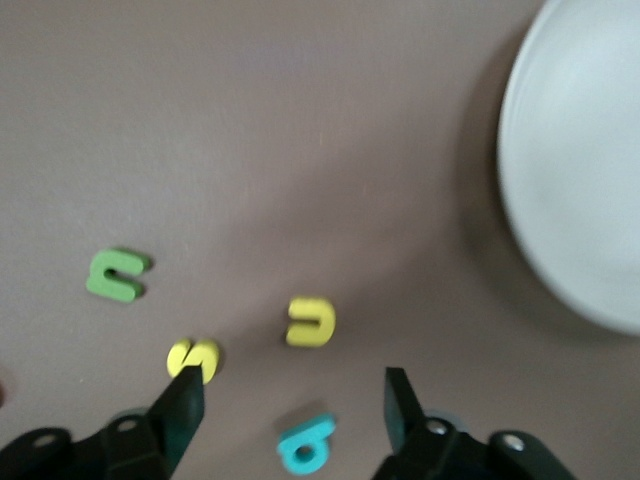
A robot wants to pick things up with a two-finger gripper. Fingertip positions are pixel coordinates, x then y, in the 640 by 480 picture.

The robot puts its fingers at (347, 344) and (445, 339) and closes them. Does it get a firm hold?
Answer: No

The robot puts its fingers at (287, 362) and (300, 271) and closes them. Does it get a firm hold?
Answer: Yes

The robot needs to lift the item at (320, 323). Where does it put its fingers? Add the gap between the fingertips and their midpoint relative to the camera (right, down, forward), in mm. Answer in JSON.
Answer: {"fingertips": [[266, 318], [353, 318]], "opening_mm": 46, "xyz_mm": [-6, 41, 206]}

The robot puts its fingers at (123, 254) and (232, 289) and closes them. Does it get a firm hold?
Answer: No

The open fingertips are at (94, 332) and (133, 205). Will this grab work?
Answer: Yes

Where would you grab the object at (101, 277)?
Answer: [[75, 259], [167, 285]]

